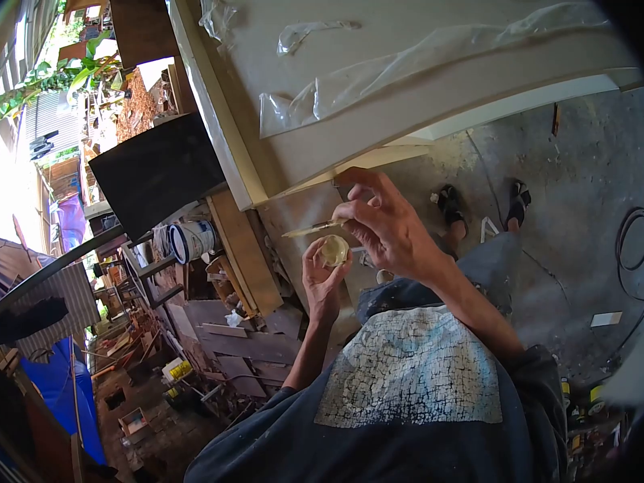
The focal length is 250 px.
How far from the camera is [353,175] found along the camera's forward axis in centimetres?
26.2

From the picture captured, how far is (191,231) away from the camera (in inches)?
42.46

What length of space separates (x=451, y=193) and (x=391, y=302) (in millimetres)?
818

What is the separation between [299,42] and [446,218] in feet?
3.721

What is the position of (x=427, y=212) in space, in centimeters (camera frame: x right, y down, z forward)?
(55.3, -15.1, 121.1)

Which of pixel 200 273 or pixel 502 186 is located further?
pixel 200 273

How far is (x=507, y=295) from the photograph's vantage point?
441 millimetres

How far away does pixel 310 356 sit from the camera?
0.421 metres

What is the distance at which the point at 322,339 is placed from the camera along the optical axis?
1.430 feet

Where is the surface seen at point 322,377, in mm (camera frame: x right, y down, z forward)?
(3, 155, 250)

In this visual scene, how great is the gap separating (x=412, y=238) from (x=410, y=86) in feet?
0.589

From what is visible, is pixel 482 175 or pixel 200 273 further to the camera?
pixel 200 273

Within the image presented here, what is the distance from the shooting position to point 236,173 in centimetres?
18.0

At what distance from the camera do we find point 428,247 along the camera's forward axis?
0.882 ft

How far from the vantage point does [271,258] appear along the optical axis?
134.5cm

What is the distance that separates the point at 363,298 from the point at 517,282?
0.430m

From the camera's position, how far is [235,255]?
1209mm

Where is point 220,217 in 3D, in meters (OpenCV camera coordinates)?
(-0.523, -0.126, 1.200)

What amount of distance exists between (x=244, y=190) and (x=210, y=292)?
6.612 ft

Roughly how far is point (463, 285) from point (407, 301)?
236 mm
